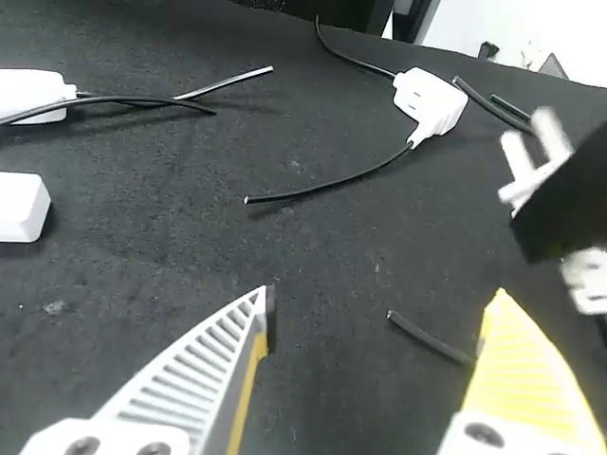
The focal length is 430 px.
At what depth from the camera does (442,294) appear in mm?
230

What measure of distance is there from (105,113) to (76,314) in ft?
0.452

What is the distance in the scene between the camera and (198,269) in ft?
0.698

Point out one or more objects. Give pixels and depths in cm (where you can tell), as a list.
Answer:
- thin black cable (322,185)
- held plug (520,156): 13.1 cm

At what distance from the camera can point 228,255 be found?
221 millimetres

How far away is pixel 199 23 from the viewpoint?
0.355 m

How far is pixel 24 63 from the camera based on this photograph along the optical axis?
0.287m

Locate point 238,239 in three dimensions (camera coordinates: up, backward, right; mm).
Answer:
(-9, -228, -30)

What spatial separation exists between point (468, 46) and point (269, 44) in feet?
4.735

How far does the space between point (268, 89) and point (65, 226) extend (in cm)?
17.0

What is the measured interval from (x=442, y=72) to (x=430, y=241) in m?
0.192

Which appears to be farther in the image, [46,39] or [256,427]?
[46,39]

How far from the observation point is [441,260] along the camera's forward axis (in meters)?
0.244

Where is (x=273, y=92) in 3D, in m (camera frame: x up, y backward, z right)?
(0.095, -0.314, -0.015)

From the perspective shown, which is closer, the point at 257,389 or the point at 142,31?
the point at 257,389

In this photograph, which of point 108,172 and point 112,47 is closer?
point 108,172

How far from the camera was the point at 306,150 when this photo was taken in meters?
0.281

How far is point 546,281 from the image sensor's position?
0.248m
